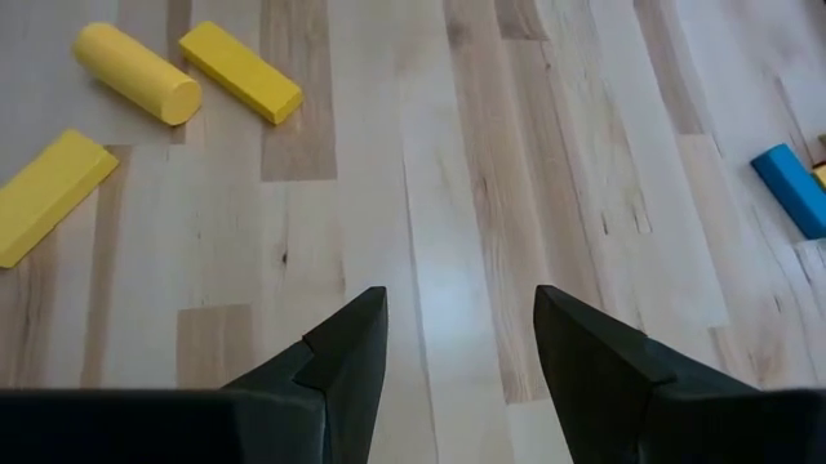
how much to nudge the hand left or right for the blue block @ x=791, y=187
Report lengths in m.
Maybe 0.275 m to the right.
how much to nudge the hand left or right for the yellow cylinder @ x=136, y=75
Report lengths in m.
Maybe 0.167 m to the left.
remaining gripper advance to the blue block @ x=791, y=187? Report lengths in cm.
I'd say 21.7 cm.
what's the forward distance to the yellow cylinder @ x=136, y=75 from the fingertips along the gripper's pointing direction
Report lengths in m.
Close to 0.149 m.
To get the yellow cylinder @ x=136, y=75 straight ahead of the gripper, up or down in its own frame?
You'd move up.
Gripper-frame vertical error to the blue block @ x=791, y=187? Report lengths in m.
Move the gripper 0.022 m down.
